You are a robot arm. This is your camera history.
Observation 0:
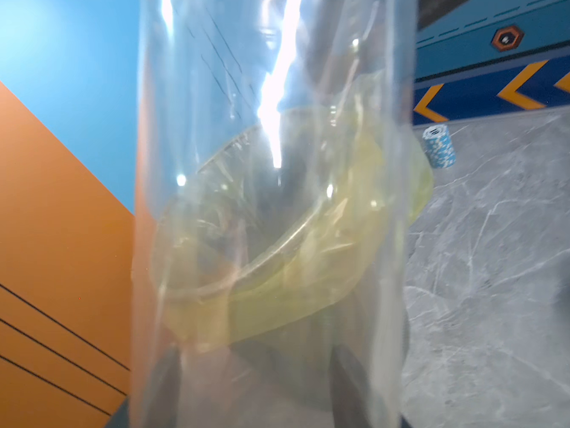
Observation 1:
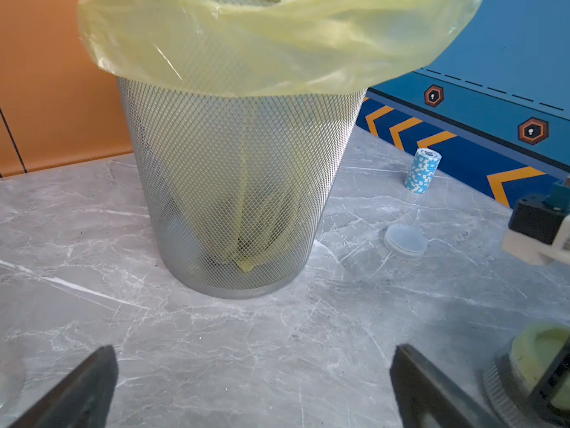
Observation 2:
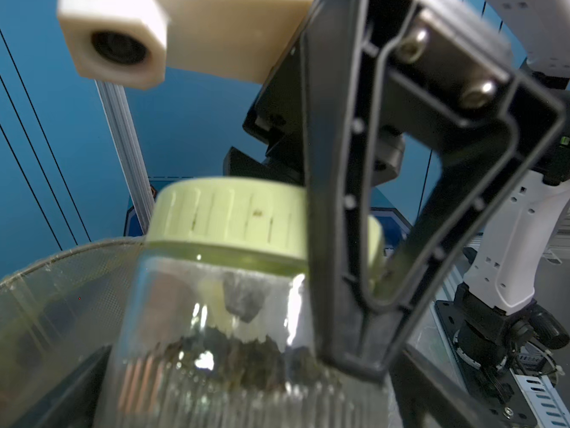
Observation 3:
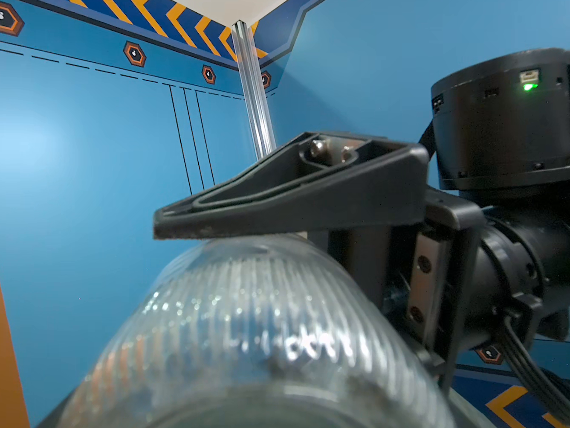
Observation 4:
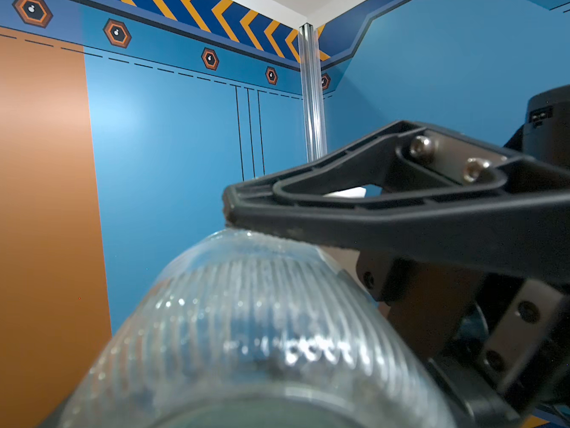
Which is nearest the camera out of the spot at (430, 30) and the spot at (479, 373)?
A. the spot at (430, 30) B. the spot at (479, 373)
B. the spot at (479, 373)

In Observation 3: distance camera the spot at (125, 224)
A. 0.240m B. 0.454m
B. 0.454m

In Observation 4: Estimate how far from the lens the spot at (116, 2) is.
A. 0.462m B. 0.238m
A. 0.462m

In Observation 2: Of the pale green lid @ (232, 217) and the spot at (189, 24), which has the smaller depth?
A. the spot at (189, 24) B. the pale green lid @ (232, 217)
B. the pale green lid @ (232, 217)

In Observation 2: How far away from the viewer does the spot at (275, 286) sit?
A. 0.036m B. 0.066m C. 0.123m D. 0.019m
B. 0.066m

